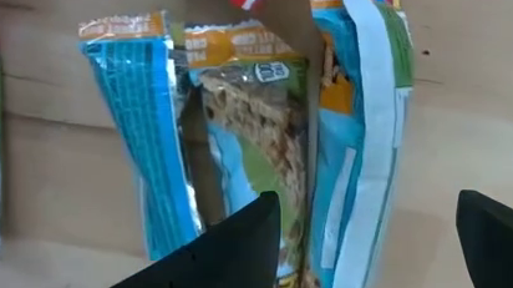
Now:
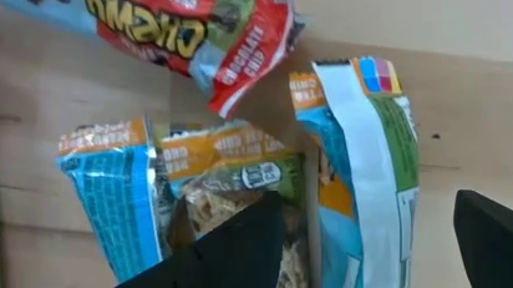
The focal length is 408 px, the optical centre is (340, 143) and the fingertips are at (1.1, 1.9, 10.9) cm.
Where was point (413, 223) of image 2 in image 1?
[405, 118]
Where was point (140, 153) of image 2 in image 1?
[159, 44]
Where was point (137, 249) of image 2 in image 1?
[156, 130]
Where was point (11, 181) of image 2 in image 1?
[19, 71]
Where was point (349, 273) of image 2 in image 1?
[345, 163]
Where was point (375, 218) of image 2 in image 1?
[375, 106]
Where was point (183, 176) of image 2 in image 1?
[201, 66]
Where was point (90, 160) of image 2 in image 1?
[111, 46]
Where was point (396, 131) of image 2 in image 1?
[397, 36]
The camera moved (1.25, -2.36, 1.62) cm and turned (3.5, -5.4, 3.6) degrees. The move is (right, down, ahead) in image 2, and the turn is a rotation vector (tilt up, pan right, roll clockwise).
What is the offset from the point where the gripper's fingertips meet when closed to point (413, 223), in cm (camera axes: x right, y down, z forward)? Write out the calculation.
Same point in image 1: (405, 118)
Lens distortion: small
With the camera's turn undone = (405, 118) rotated by (-3.5, 5.4, -3.6) degrees = (444, 137)
Shift in y = 137 − 223 = -86 px
Pixels from centre = 137 − 143 = -6 px
Depth = (focal length × move down − pixels from centre × move ahead) / shift = (408 × (-2.36) − (-6) × 1.62) / (-86) = (-962.88 − (-9.72)) / (-86) = -953.16 / (-86) = 11.1 cm
Right of the camera = (x − centre x) × depth / focal length = (413 − 340) × 11.1 / 408 = 2.0 cm
Down from the camera = (y − centre y) × depth / focal length = (223 − 143) × 11.1 / 408 = 2.2 cm
From the fingertips = (right, down, depth) − fingertips = (2.0, 2.2, 11.1) − (1.1, 1.9, 10.9) = (0.9, 0.3, 0.2) cm
Between the fingers? yes
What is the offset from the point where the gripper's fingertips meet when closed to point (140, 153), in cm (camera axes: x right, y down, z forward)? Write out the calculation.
Same point in image 1: (159, 44)
Lens distortion: small
With the camera's turn undone = (159, 44) rotated by (-3.5, 5.4, -3.6) degrees = (200, 83)
Shift in y = 83 − 153 = -70 px
Pixels from centre = 83 − 143 = -60 px
Depth = (focal length × move down − pixels from centre × move ahead) / shift = (408 × (-2.36) − (-60) × 1.62) / (-70) = (-962.88 − (-97.2)) / (-70) = -865.68 / (-70) = 12.4 cm
Right of the camera = (x − centre x) × depth / focal length = (140 − 340) × 12.4 / 408 = -6.1 cm
Down from the camera = (y − centre y) × depth / focal length = (153 − 143) × 12.4 / 408 = 0.3 cm
From the fingertips = (right, down, depth) − fingertips = (-6.1, 0.3, 12.4) − (1.1, 1.9, 10.9) = (-7.2, -1.6, 1.5) cm
Between the fingers? no
